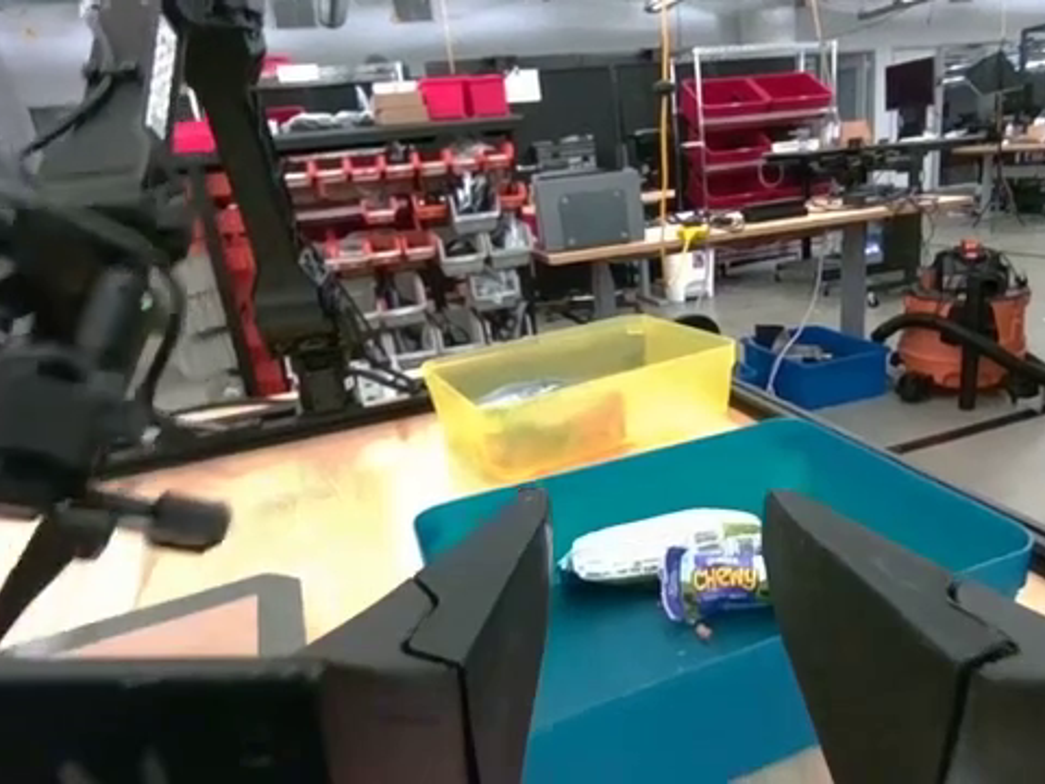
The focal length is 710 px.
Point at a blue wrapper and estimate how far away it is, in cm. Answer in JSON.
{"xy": [710, 578], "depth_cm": 38.1}
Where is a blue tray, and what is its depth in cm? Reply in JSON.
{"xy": [662, 708], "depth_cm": 26.2}
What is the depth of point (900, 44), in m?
4.591
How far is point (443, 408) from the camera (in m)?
0.645
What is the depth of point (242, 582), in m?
0.460
